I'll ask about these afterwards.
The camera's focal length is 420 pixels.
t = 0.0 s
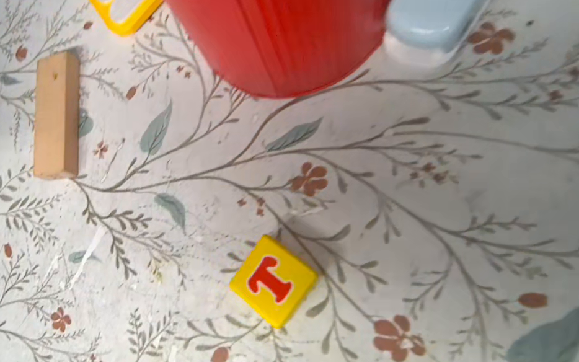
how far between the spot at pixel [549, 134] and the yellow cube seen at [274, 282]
Approx. 12.1 cm
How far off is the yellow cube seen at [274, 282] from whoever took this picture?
Approx. 19.1 cm
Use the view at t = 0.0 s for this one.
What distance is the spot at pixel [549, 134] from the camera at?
Approx. 21.0 cm
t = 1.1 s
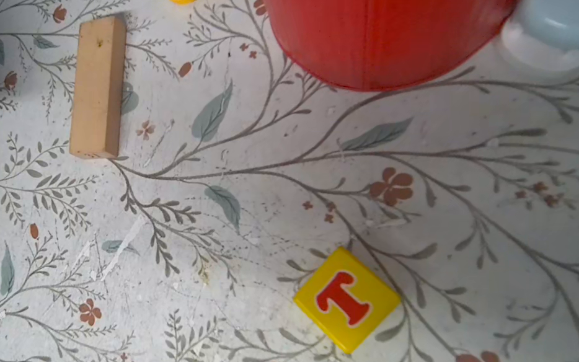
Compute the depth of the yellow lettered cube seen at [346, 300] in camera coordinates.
Approx. 17.8 cm
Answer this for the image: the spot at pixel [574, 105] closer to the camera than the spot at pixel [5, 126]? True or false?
True
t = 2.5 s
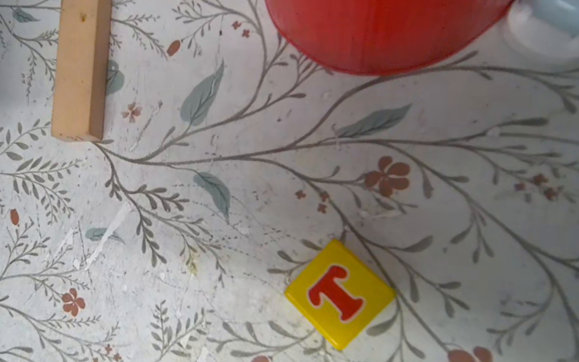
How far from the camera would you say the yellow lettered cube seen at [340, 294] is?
Approx. 17.1 cm
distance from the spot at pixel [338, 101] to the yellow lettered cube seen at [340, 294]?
Approx. 8.0 cm
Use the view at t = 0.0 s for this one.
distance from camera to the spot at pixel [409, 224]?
Approx. 20.9 cm
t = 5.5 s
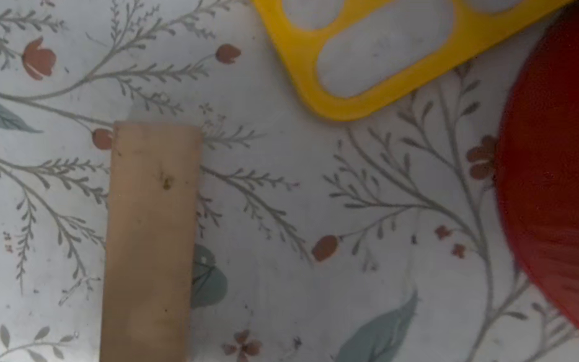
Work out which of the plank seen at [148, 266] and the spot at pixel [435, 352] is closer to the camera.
The plank seen at [148, 266]
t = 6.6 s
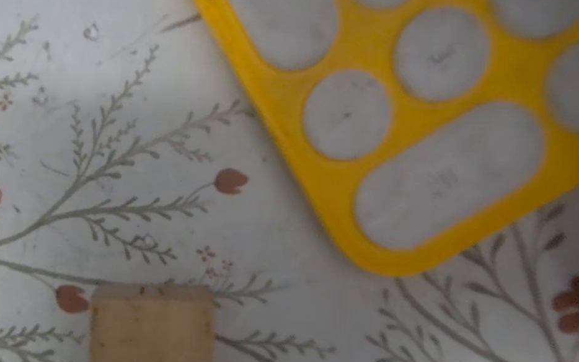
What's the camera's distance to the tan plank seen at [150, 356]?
Approx. 7.5 cm
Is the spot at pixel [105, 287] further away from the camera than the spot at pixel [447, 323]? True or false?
False
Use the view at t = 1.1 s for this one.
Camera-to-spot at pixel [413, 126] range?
Approx. 20.8 cm
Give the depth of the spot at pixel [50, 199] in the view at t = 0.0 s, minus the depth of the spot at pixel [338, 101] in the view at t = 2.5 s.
3.6 cm
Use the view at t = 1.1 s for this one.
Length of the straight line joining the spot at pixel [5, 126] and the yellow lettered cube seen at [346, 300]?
Approx. 23.1 cm
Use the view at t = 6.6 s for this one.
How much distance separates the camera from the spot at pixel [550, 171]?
Approx. 9.8 cm
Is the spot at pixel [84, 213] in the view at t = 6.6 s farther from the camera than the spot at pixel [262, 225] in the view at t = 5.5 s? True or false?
False
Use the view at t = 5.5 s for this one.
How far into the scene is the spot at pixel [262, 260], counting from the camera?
Approx. 13.0 cm
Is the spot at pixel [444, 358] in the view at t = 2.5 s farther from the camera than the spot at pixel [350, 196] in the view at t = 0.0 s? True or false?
False
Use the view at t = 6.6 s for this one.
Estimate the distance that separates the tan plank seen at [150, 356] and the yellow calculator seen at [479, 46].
Approx. 8.3 cm
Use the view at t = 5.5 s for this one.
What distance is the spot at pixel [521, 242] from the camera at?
Approx. 13.9 cm
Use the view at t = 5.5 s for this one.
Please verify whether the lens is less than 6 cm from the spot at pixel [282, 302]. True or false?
False
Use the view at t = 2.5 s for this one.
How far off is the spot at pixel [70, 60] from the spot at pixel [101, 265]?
Approx. 10.5 cm
